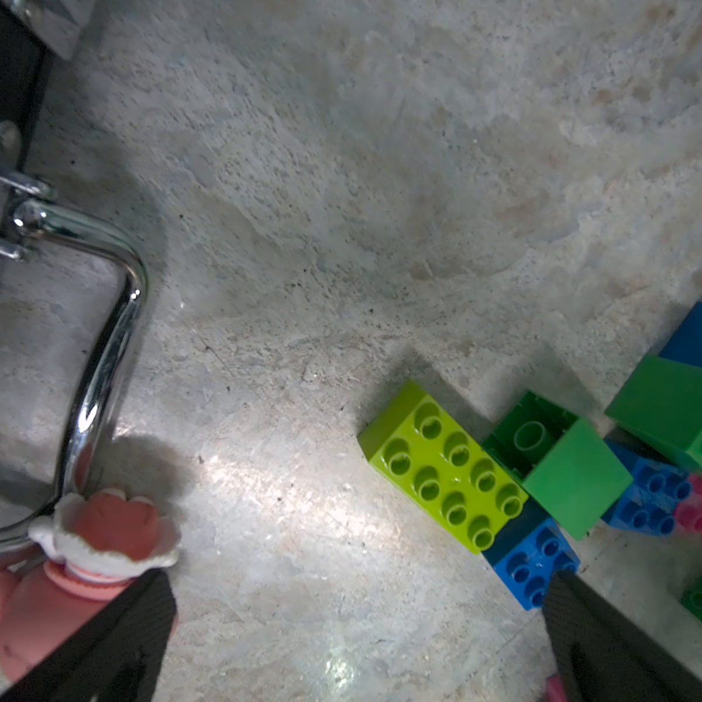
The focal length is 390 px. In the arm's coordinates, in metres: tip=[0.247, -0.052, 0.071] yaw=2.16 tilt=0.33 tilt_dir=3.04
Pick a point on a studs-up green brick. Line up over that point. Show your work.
Studs-up green brick: pixel (413, 442)
Going straight down, the gripper lands at: (324, 458)
Error right in the picture ≈ 0.029 m
Error up in the picture ≈ 0.012 m
Picture right, in the arm's axes = (cos(yaw), sin(yaw)) = (cos(2.16), sin(2.16)) = (-0.556, 0.831)
Picture up, in the arm's axes = (-sin(yaw), cos(yaw)) = (-0.831, -0.556)
Move = error right × picture right + error up × picture up = 0.029 × (-0.556, 0.831) + 0.012 × (-0.831, -0.556) = (-0.026, 0.017) m
New position = tip + move = (0.247, -0.052) + (-0.026, 0.017) = (0.221, -0.035) m
Distance to move = √((-0.026)² + 0.017²) = 0.031 m
Lined up already (within 0.02 m)? 0.031 ≥ 0.02, so no
